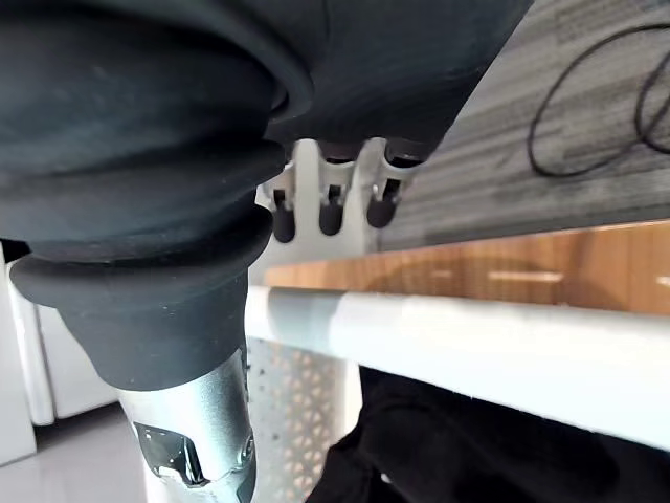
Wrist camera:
[request] So is the spot at pixel column 34, row 352 further from the camera than 68 cm, would you say? Return a boolean.
[reply] False
[request] In this picture, how far from the camera is the spot at pixel column 232, row 391 (cm)?
[reply] 8.0 cm
[request] Need depth of the spot at pixel column 645, row 230 from the camera. Use cm.
[reply] 10.7 cm
[request] For the log: distance between the spot at pixel column 645, row 230 and the spot at pixel column 232, row 391 (cm)?
[reply] 14.4 cm
[request] Which is closer to where the photo was taken from, the spot at pixel column 560, row 364 or the spot at pixel column 600, row 269?
[reply] The spot at pixel column 560, row 364
[request] Say how far the spot at pixel column 503, row 376 is from the spot at pixel column 34, row 352. Use cm.
[reply] 36.5 cm
